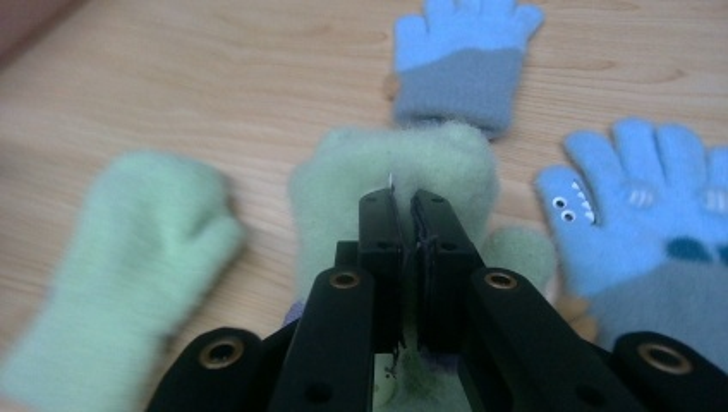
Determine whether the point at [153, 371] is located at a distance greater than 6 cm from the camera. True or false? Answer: True
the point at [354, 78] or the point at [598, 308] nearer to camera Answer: The point at [598, 308]
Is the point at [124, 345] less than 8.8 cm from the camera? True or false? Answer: False
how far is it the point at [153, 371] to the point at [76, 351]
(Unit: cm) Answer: 2.9 cm
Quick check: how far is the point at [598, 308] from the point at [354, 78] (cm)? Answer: 17.2 cm
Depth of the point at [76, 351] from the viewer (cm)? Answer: 13.7 cm
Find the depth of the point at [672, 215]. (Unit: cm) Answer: 14.8 cm
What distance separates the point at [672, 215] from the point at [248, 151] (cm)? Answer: 19.8 cm
